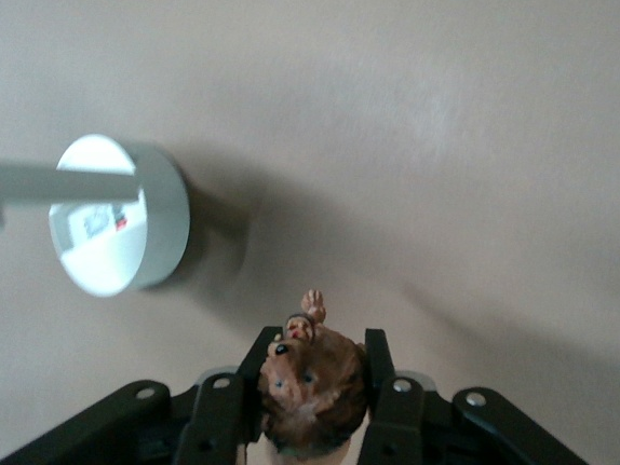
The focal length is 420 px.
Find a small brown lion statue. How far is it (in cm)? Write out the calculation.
Pixel: (313, 368)
Edge pixels: (260, 377), (364, 374)
Span in pixels = √((364 − 260)² + (377 − 374)²) = 104 px
True span ≈ 3.0 cm
Depth = focal length × true span / span in pixels = 420 × 3.0 / 104 = 12.1 cm
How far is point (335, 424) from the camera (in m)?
0.110
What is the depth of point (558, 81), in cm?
19.7
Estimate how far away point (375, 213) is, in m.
0.244
